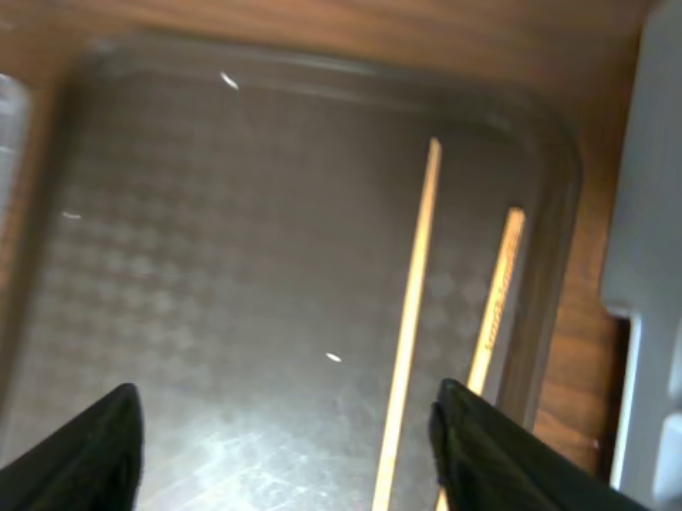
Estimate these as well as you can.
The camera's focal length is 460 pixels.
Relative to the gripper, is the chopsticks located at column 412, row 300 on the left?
no
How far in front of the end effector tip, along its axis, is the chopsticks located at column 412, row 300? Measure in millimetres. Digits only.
140
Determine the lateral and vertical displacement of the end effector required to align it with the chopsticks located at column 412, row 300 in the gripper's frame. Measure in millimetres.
right 69, down 53
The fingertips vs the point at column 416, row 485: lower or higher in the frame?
higher
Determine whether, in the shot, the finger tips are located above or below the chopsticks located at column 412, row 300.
below
